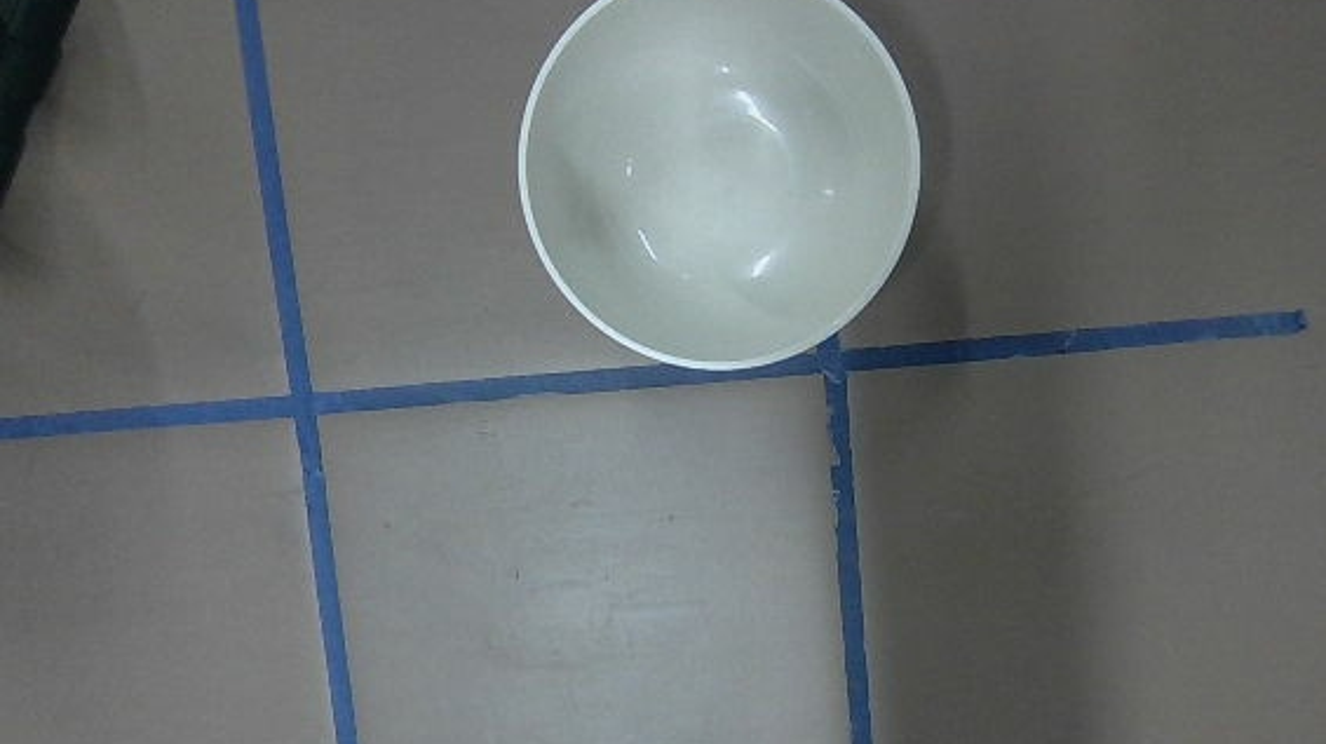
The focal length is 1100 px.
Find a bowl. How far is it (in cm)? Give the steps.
Location: (716, 156)
Edge pixels: (576, 21), (862, 307)
Apparent size = sqrt((862 - 576)^2 + (307 - 21)^2) = 404 px
Physical size: about 15.5 cm
Distance from the camera = focal length * physical size / apparent size = 1100 * 15.5 / 404 = 42.2 cm
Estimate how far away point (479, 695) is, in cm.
50.9
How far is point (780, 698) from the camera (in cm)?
50.5
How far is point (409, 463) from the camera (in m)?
0.492
